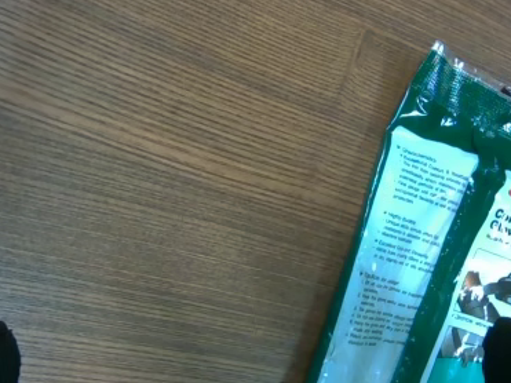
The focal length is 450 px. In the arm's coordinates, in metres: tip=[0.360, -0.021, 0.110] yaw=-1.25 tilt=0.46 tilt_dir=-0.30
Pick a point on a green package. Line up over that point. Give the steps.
Green package: pixel (481, 157)
Going straight down, the gripper lands at: (175, 236)
Error right in the image ≈ 0.163 m
Error up in the image ≈ 0.038 m
Image right, in the arm's axes = (cos(yaw), sin(yaw)) = (cos(-1.25), sin(-1.25)) = (0.315, -0.949)
Image up, in the arm's axes = (-sin(yaw), cos(yaw)) = (0.949, 0.315)
Move = error right * image right + error up * image up = 0.163 * (0.315, -0.949) + 0.038 * (0.949, 0.315) = (0.087, -0.143) m
Target = tip + move = (0.360, -0.021) + (0.087, -0.143) = (0.447, -0.164) m
Length of the move = sqrt(0.087^2 + (-0.143)^2) = 0.167 m
Lined up to begin with (within 0.02 m)? 0.167 >= 0.02, so no
